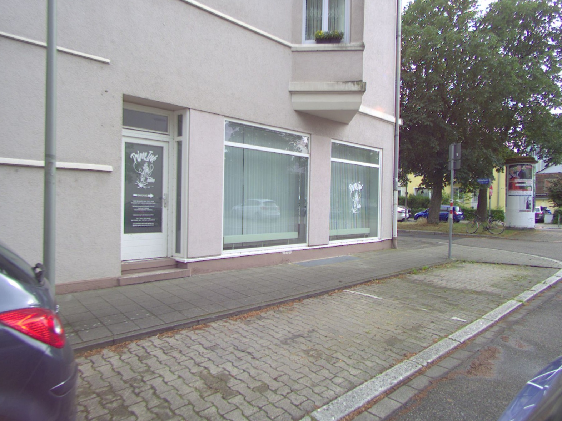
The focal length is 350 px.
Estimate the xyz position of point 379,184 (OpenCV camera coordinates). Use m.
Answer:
(2.96, -0.74, 10.94)

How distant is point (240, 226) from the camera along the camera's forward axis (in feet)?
25.1

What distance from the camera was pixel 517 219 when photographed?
840 inches

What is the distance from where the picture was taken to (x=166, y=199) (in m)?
6.40

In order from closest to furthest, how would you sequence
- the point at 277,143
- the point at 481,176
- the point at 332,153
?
the point at 277,143
the point at 332,153
the point at 481,176

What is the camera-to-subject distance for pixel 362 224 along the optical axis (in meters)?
10.9

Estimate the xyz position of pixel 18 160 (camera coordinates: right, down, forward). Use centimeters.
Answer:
(-347, -64, 443)

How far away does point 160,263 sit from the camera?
20.4 ft

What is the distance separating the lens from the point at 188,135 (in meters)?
6.32

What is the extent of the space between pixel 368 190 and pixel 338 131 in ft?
8.56

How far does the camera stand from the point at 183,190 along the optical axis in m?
6.35

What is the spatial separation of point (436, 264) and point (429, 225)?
14219 millimetres

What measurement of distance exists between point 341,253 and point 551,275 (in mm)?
4369

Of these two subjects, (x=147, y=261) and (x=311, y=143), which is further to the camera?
(x=311, y=143)

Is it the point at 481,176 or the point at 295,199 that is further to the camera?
the point at 481,176

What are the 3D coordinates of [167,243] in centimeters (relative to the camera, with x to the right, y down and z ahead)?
(-211, 59, 647)

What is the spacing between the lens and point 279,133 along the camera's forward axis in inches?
331

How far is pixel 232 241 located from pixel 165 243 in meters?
1.41

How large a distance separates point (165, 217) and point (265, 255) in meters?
2.32

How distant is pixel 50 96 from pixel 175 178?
3.08 metres

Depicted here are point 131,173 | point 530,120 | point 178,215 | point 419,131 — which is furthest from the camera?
point 530,120

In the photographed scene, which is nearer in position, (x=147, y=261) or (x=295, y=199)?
(x=147, y=261)

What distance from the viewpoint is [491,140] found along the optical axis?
2191 centimetres
